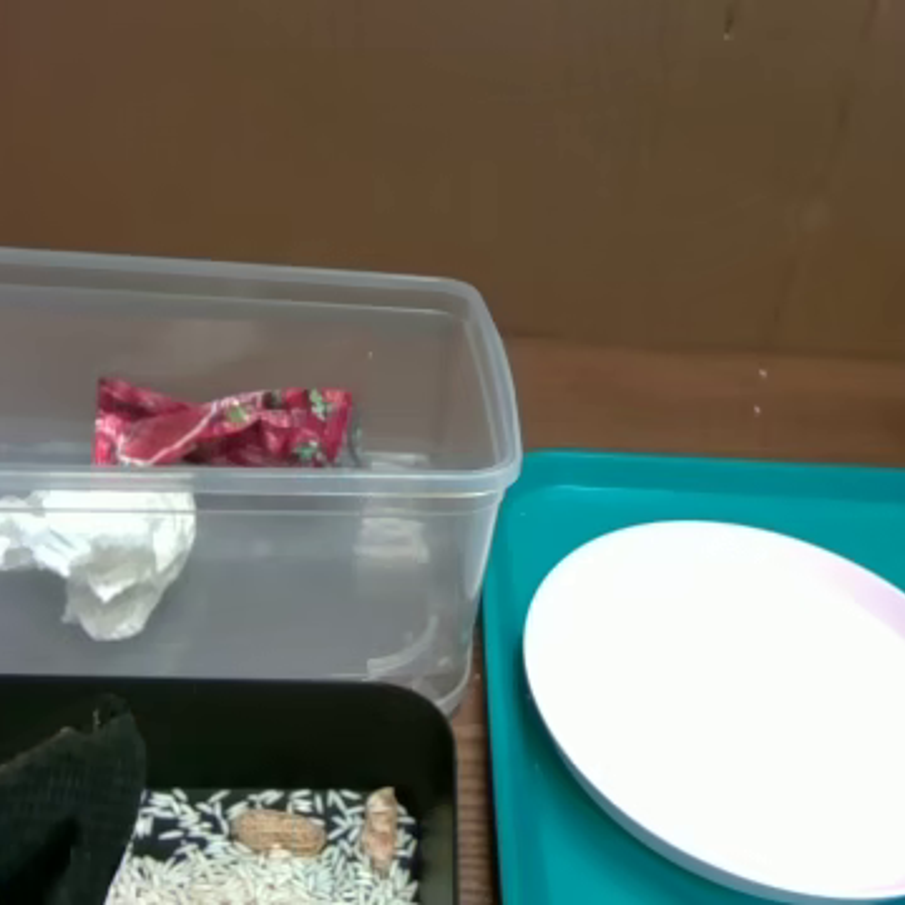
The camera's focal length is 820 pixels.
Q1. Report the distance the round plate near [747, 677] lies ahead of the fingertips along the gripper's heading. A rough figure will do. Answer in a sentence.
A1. Moving straight along its axis, the tool tip reaches the level of the round plate after 188 mm.

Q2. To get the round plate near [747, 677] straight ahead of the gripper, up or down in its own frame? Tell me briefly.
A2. It's down in the gripper's frame.

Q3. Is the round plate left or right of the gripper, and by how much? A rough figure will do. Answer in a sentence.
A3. The lateral offset of the round plate from the gripper fingertips is 87 mm right.

